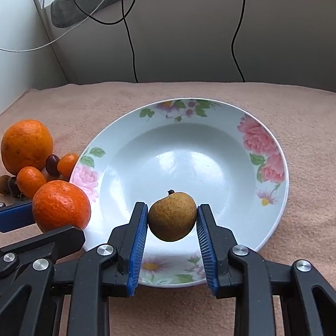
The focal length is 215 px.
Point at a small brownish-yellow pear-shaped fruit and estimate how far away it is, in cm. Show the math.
Location: (172, 215)
Edges: (152, 233), (193, 199)
Span in the image = √((193 − 152)² + (233 − 199)²) = 53 px
Actual span ≈ 2.9 cm
Distance = focal length × actual span ÷ span in the image = 215 × 2.9 ÷ 53 = 11.8 cm
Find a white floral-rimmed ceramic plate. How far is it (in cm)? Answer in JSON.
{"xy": [269, 179], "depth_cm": 14.6}
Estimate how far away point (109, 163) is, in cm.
19.8
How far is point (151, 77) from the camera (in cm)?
47.0
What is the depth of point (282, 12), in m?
0.278
